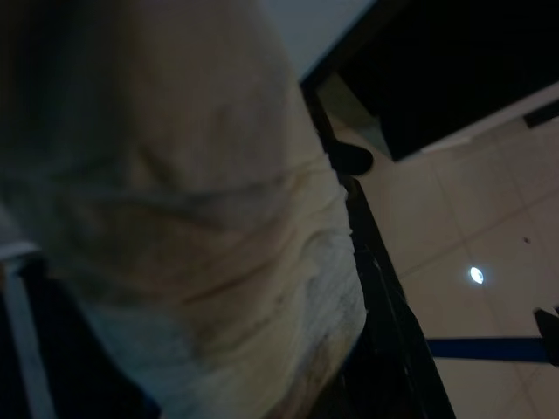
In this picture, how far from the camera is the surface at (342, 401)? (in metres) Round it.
0.07 metres.
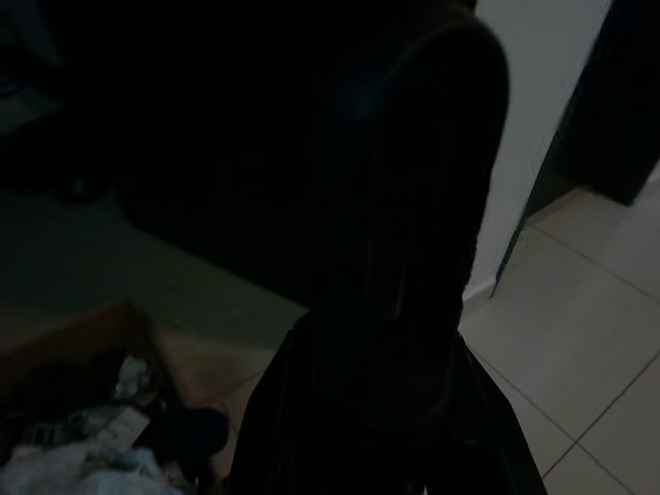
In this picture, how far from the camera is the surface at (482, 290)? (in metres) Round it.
1.05 metres.
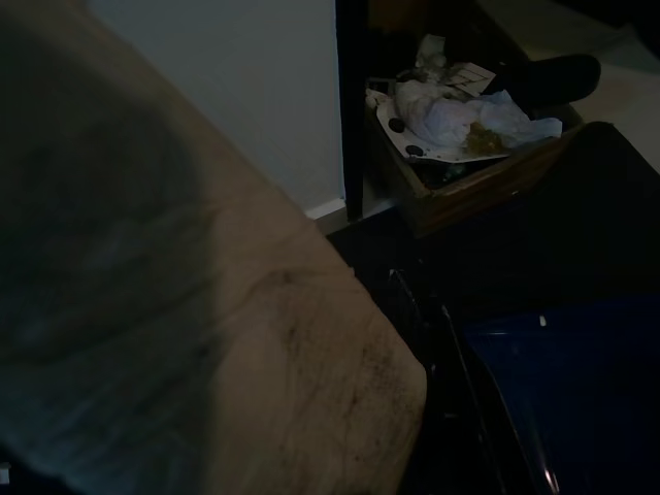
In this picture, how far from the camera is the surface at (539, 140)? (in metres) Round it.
0.69 metres.
